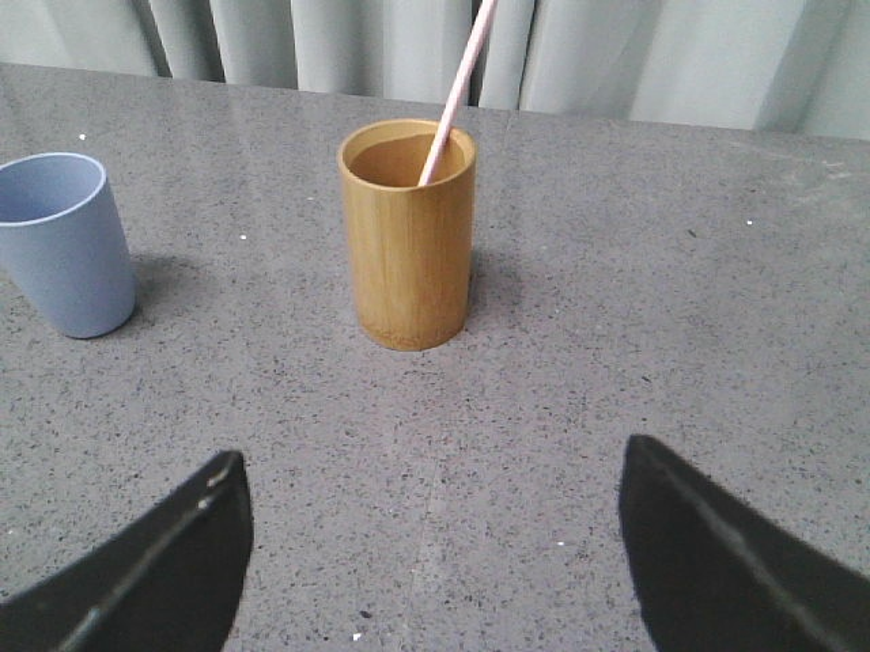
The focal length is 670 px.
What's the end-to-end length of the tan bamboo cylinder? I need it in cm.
14.7
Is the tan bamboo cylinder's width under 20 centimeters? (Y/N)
Y.
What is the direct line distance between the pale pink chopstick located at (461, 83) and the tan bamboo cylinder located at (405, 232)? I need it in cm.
10.0
